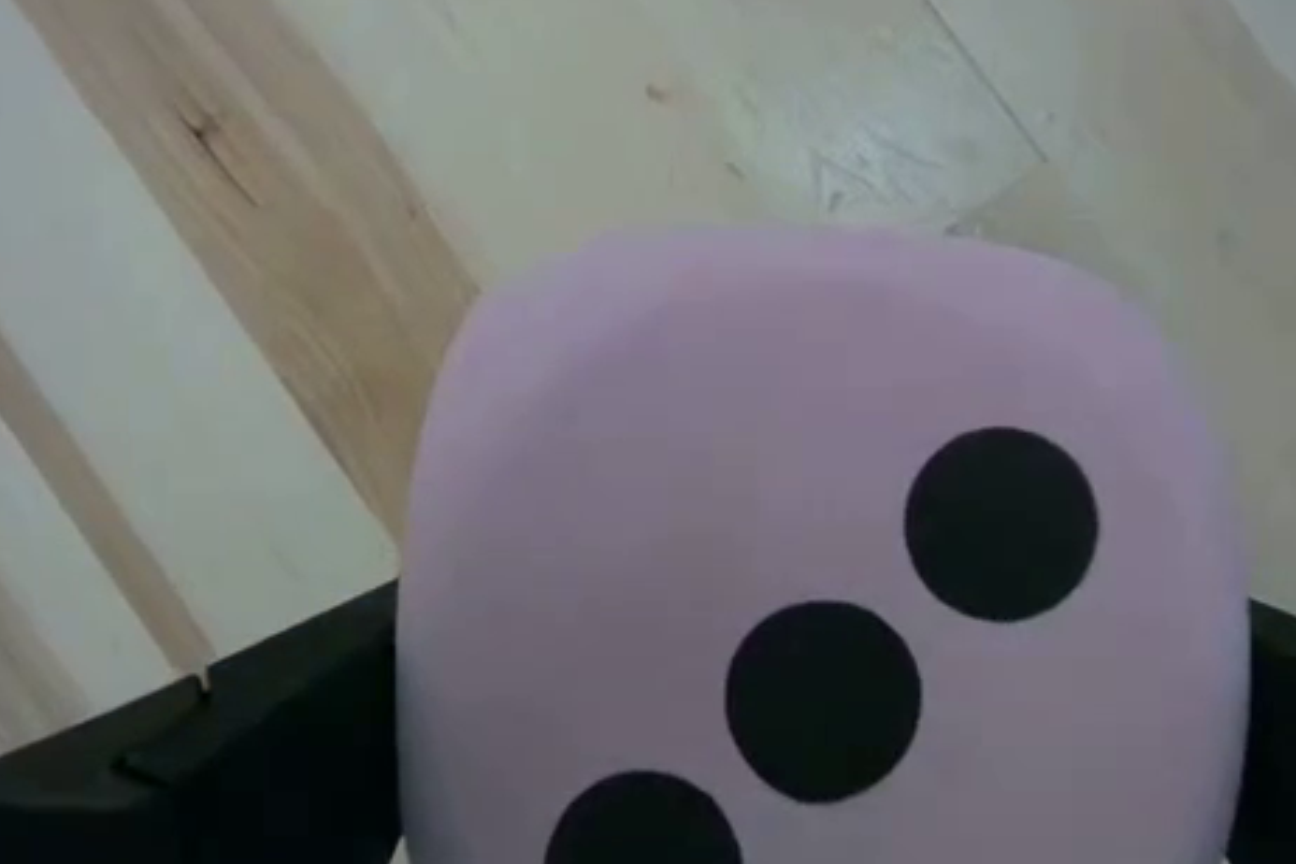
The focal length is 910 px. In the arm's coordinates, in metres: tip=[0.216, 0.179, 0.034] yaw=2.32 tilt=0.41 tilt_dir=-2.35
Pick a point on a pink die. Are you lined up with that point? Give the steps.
Pink die: at (828, 626)
Where the gripper would land: (801, 602)
Error right in the picture ≈ -0.001 m
Error up in the picture ≈ 0.002 m
Picture right, in the arm's axes = (cos(yaw), sin(yaw)) = (cos(2.32), sin(2.32)) = (-0.681, 0.732)
Picture up, in the arm's axes = (-sin(yaw), cos(yaw)) = (-0.732, -0.681)
Move = error right × picture right + error up × picture up = -0.001 × (-0.681, 0.732) + 0.002 × (-0.732, -0.681) = (-0.001, -0.002) m
Goal = tip + move = (0.216, 0.179) + (-0.001, -0.002) = (0.215, 0.177) m
Length of the move = √((-0.001)² + (-0.002)²) = 0.002 m
Lined up (within 0.02 m)? 0.002 < 0.02, so yes
